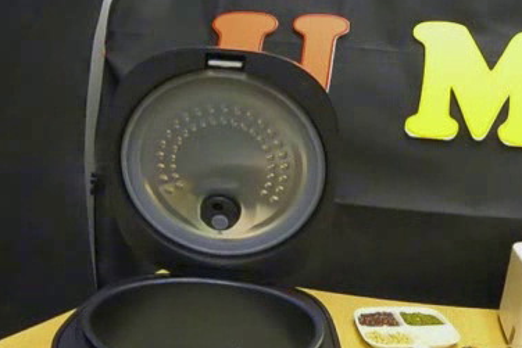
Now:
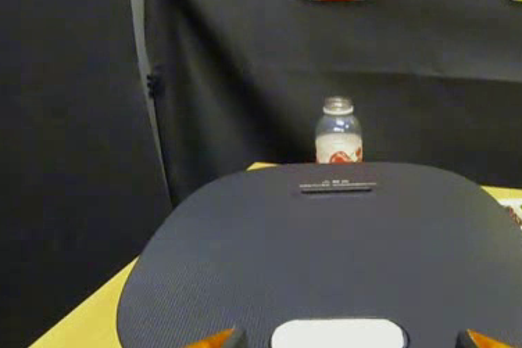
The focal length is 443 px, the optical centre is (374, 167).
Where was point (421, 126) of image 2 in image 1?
[319, 246]
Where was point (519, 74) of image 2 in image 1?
[411, 201]
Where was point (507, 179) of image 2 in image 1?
[394, 293]
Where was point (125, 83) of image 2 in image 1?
[71, 176]
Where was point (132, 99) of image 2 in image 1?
[75, 190]
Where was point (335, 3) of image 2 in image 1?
hidden
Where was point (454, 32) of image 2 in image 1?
[355, 162]
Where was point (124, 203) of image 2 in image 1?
[52, 281]
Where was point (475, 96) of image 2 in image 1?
[370, 219]
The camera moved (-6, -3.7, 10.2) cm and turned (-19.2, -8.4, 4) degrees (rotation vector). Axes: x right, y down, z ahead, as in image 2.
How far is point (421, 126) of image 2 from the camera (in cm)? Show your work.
In image 1: (319, 246)
Lens distortion: too large to triangulate
Depth by eye ≈ 78.8 cm
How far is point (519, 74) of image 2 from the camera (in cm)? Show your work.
In image 1: (411, 201)
Lens distortion: too large to triangulate
Depth by eye ≈ 72.8 cm
